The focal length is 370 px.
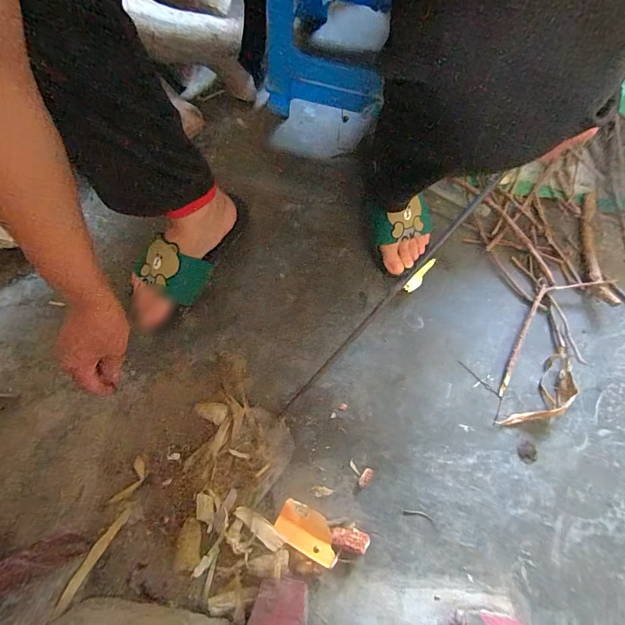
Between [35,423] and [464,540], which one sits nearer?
[464,540]

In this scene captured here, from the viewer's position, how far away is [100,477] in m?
0.487

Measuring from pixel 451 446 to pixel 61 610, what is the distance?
1.554 feet

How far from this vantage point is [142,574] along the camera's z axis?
45.3 cm

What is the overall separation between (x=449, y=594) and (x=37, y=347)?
25.09 inches

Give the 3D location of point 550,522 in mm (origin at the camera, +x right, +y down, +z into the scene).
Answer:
(312, 274, 475)

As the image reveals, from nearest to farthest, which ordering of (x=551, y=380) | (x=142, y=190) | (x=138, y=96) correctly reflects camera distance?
(x=138, y=96), (x=142, y=190), (x=551, y=380)

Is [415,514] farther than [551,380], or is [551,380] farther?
[551,380]

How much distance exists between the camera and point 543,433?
0.508m

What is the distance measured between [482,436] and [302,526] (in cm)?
27.0

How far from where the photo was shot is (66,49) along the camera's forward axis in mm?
320

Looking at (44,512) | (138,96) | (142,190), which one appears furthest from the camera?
(44,512)

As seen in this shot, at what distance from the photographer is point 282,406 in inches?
20.07

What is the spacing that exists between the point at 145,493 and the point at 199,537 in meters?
0.090

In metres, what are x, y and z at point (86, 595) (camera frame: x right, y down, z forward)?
(-0.254, 0.318, 0.424)

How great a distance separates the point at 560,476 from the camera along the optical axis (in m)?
0.492

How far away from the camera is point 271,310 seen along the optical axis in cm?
57.2

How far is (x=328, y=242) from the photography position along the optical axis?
61.2 centimetres

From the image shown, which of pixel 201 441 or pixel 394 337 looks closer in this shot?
pixel 201 441

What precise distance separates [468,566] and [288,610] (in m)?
0.231

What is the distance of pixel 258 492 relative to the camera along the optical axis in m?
0.476

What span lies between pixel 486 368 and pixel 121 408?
518mm

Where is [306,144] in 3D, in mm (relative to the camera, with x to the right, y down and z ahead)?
(-10, -301, 679)
